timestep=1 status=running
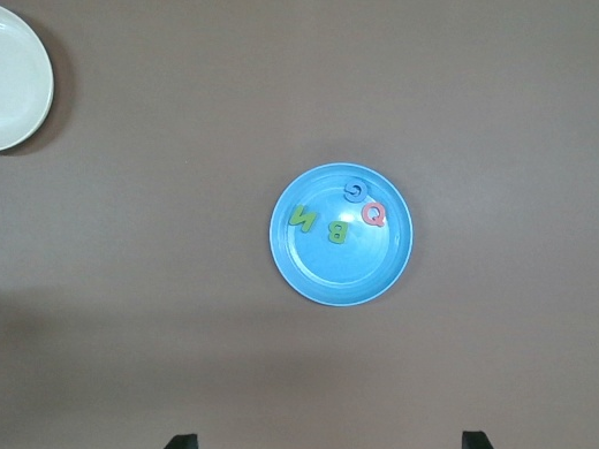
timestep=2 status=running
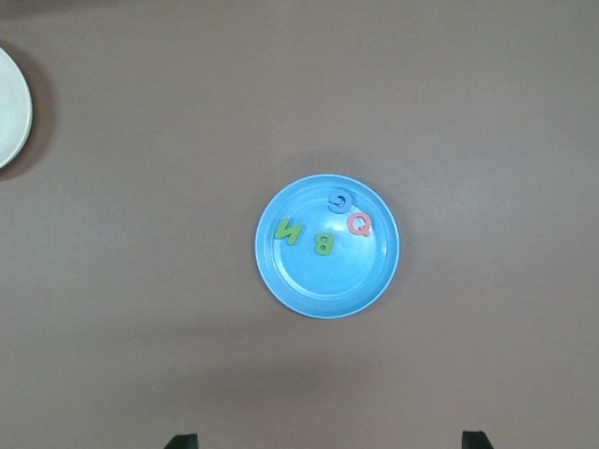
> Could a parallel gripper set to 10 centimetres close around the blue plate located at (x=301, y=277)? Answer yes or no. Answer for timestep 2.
no
